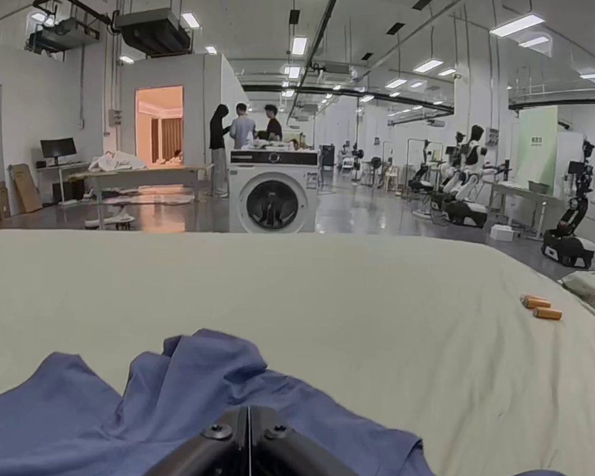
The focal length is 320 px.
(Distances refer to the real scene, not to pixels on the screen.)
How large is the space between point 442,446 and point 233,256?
628 millimetres

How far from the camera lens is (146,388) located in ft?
0.984

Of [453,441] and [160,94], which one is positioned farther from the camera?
[160,94]

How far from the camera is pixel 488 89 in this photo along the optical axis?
5.880 meters

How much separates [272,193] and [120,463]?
2032mm

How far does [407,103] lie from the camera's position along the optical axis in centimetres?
742.8

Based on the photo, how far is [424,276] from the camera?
0.718 m

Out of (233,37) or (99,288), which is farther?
(233,37)

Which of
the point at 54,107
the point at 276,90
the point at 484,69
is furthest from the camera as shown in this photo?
the point at 276,90

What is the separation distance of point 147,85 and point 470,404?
7694mm

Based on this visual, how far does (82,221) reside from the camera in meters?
3.589

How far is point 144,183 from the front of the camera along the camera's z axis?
2000 mm

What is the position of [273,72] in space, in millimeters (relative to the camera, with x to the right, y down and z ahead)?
(-529, -4515, 8042)

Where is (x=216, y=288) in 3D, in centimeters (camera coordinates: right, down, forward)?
(-15.4, 9.6, 59.2)

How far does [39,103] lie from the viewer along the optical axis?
4390 millimetres

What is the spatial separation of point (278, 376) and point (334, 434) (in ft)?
0.304

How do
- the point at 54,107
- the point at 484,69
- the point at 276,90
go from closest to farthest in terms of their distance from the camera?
the point at 54,107
the point at 484,69
the point at 276,90

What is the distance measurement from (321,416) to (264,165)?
1900mm

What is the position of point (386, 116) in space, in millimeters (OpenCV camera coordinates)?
(2254, -3038, 7523)

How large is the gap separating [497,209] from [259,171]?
19.172 ft

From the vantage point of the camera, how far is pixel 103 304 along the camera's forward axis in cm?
48.2

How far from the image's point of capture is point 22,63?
3.706 m

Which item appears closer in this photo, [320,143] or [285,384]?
[285,384]
